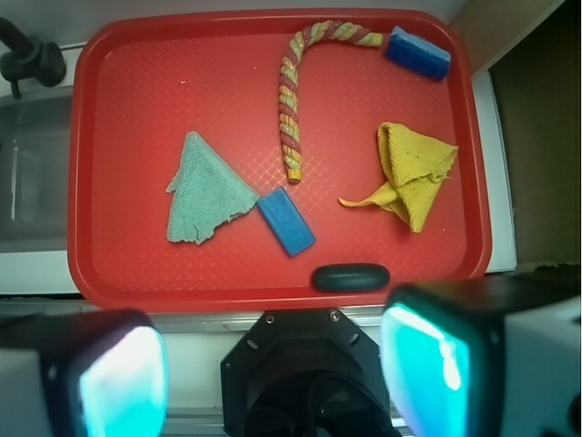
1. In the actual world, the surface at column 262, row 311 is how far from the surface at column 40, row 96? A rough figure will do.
That's roughly 333 millimeters.
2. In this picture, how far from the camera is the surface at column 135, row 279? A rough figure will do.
285 millimeters or so.
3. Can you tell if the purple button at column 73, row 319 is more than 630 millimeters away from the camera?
The camera can't see the purple button from here.
